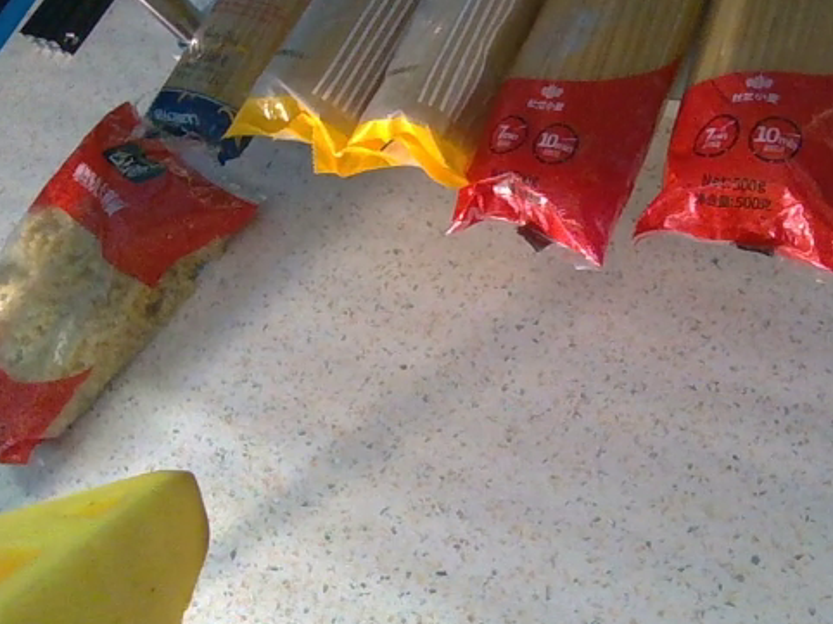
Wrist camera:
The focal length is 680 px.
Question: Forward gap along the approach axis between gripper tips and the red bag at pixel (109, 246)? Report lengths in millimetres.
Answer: 317

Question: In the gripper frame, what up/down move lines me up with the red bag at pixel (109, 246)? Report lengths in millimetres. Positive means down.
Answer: 114

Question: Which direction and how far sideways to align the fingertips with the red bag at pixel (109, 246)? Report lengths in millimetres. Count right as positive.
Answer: -261

